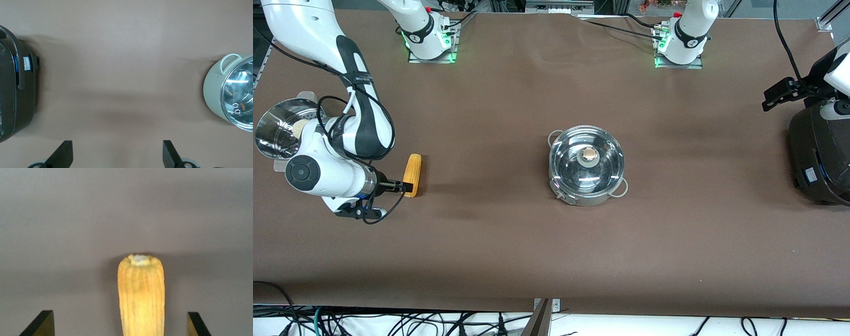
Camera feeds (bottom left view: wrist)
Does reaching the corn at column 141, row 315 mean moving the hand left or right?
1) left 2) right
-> 2
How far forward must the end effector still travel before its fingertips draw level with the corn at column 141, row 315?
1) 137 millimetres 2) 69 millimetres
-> 2
